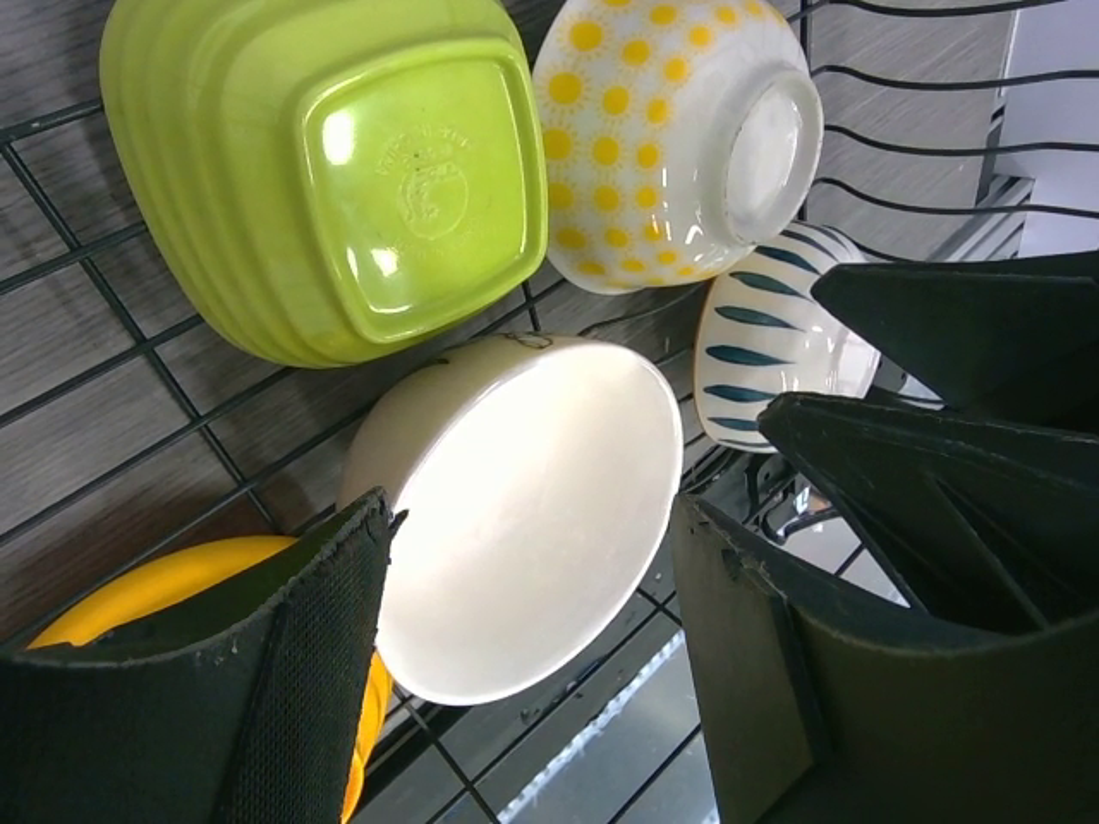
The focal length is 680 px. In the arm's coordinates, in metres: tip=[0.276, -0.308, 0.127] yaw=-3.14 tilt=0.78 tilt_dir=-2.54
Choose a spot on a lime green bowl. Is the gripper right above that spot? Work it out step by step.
Lime green bowl: at (333, 163)
Going straight down, the gripper lands at: (404, 406)
Offset right in the picture ≈ -0.020 m
Offset up in the picture ≈ 0.068 m
Picture right, in the arm's axes = (cos(yaw), sin(yaw)) = (cos(-3.14), sin(-3.14)) = (-1.000, -0.002)
Picture up, in the arm's axes = (-sin(yaw), cos(yaw)) = (0.002, -1.000)
Move = offset right * picture right + offset up * picture up = -0.020 * (-1.000, -0.002) + 0.068 * (0.002, -1.000) = (0.020, -0.068) m
Goal = tip + move = (0.276, -0.308) + (0.020, -0.068) = (0.296, -0.376) m
Length of the move = sqrt(0.020^2 + (-0.068)^2) = 0.071 m
Lined up (within 0.02 m)? 0.071 >= 0.02, so no
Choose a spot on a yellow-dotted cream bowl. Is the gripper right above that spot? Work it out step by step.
Yellow-dotted cream bowl: at (680, 107)
Going straight down, the gripper lands at: (404, 406)
Offset right in the picture ≈ 0.087 m
Offset up in the picture ≈ 0.076 m
Picture right, in the arm's axes = (cos(yaw), sin(yaw)) = (cos(-3.14), sin(-3.14)) = (-1.000, -0.002)
Picture up, in the arm's axes = (-sin(yaw), cos(yaw)) = (0.002, -1.000)
Move = offset right * picture right + offset up * picture up = 0.087 * (-1.000, -0.002) + 0.076 * (0.002, -1.000) = (-0.087, -0.076) m
Goal = tip + move = (0.276, -0.308) + (-0.087, -0.076) = (0.189, -0.384) m
Length of the move = sqrt((-0.087)^2 + (-0.076)^2) = 0.116 m
Lined up (within 0.02 m)? 0.116 >= 0.02, so no
